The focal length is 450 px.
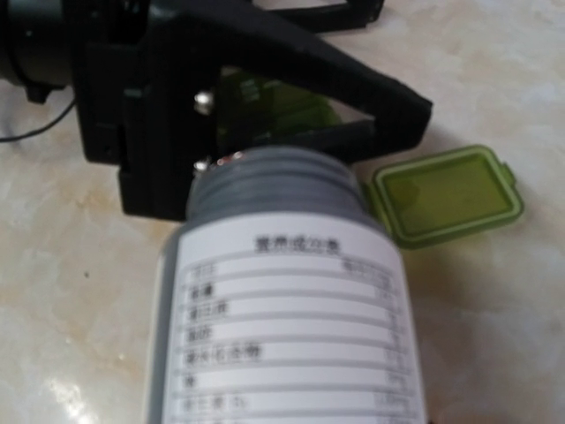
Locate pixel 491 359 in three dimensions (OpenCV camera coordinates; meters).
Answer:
(0.061, 0.042, 0.117)

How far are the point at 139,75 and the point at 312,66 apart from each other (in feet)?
0.135

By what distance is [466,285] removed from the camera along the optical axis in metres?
0.131

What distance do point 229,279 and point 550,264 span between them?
0.362 ft

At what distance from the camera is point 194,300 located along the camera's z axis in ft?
0.226

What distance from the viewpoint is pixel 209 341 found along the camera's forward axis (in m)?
0.064

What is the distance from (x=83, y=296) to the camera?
0.155m

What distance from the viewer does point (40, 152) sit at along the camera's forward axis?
0.671 feet

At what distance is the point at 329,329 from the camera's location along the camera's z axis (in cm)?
6.4

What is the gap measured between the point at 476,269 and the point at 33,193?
0.185m

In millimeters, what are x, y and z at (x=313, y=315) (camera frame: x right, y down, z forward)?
(5, 15, 64)

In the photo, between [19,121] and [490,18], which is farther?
[19,121]

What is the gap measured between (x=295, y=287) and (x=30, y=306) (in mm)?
136

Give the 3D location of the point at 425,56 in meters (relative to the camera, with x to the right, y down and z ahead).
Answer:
(0.065, -0.068, 0.186)

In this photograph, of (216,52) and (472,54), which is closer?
(216,52)

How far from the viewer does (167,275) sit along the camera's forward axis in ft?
0.255

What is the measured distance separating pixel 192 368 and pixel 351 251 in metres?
0.031

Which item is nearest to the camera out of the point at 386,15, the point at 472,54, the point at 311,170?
the point at 311,170

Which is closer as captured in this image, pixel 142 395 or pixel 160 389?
pixel 160 389

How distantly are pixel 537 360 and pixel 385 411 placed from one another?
0.080 meters

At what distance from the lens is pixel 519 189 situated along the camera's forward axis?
144 mm

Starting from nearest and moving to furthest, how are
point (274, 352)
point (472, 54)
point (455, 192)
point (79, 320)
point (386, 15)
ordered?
point (274, 352) → point (455, 192) → point (79, 320) → point (472, 54) → point (386, 15)

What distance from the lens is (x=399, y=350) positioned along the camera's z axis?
0.225 ft
